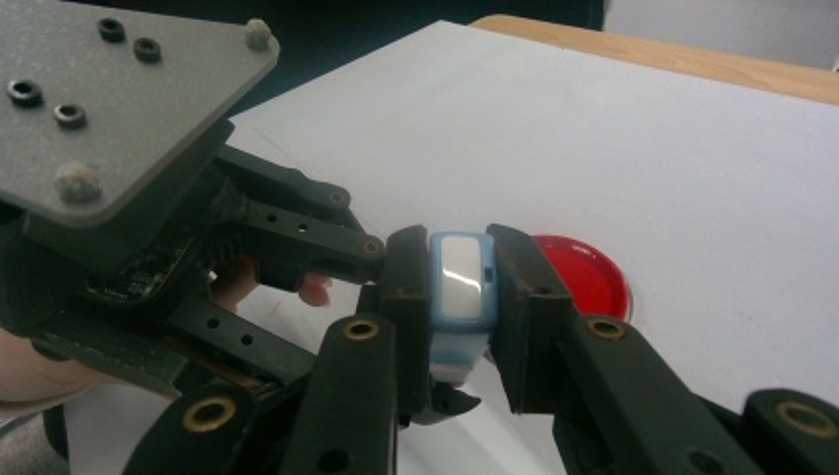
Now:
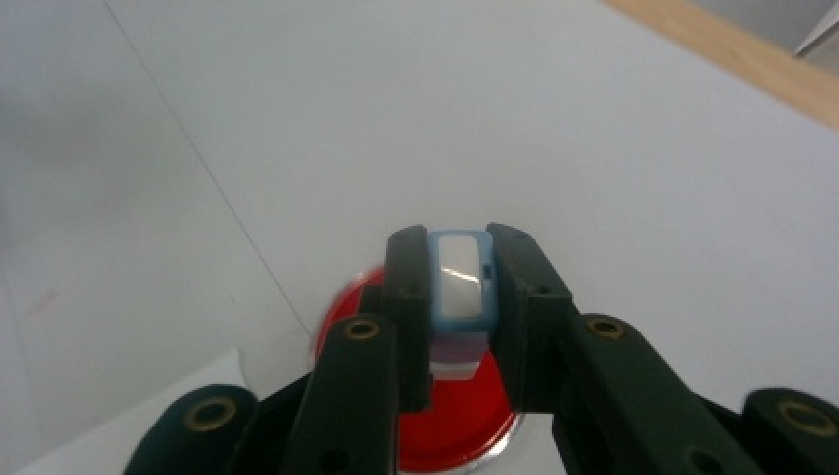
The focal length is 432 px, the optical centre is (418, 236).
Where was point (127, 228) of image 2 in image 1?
hidden
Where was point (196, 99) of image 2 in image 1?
[339, 178]
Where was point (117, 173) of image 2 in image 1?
hidden
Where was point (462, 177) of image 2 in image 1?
[542, 190]
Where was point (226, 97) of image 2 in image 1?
[359, 173]
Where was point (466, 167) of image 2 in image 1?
[543, 183]
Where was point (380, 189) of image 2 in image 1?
[484, 207]
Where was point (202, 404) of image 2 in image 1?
on the gripper
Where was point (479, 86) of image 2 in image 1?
[538, 131]
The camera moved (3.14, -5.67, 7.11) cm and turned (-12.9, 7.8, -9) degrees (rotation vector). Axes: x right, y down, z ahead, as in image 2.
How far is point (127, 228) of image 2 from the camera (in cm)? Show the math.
Same point in image 1: hidden, so can't triangulate
Depth ≈ 19.5 cm
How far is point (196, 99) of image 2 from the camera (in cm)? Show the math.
Same point in image 1: (339, 178)
Lens distortion: small
With the camera's turn undone = (339, 178) rotated by (12.9, -7.8, 9) degrees = (289, 52)
Shift in x = 289 - 196 = 93 px
Pixels from centre = 289 - 418 = -129 px
Depth = (focal length * move right - pixels from centre * move ahead) / shift = (432 * 3.14 - (-129) * 7.11) / 93 = (1356.48 - (-917.19)) / 93 = 2273.67 / 93 = 24.4 cm
